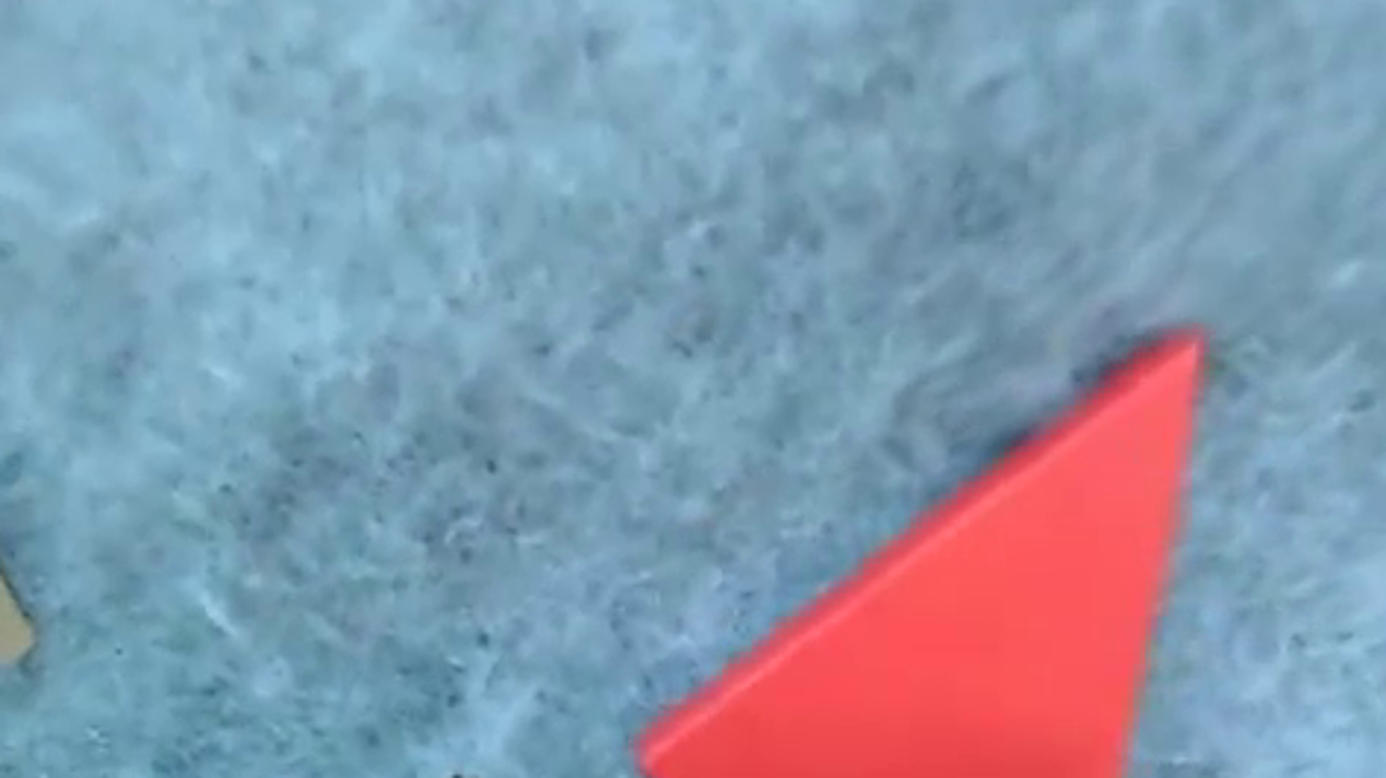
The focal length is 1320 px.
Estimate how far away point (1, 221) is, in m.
0.144
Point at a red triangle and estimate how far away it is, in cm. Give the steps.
Position in the image: (902, 773)
Edges: (716, 682), (1122, 763)
Size in pixels = √((1122 − 716)² + (763 − 682)²) = 414 px
Real size ≈ 4.1 cm
Distance = focal length × real size ÷ size in pixels = 1320 × 4.1 ÷ 414 = 13.1 cm
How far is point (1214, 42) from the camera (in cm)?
11.9
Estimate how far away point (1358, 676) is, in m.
0.133
